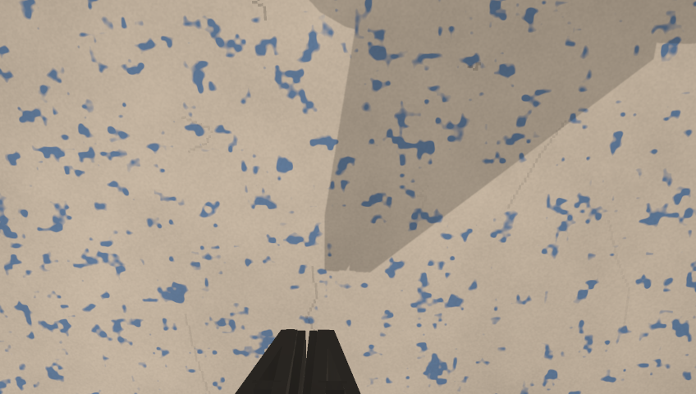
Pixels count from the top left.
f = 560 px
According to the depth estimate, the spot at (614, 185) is 14.7 cm from the camera.
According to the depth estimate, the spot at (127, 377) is 17.0 cm from the camera.
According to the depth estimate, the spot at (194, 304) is 16.1 cm from the camera.
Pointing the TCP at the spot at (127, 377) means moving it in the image down.
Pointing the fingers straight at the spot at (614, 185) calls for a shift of 7.9 cm to the right and 3.4 cm up.
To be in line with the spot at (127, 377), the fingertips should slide 5.7 cm to the left.
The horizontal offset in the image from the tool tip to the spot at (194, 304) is 3.4 cm to the left.
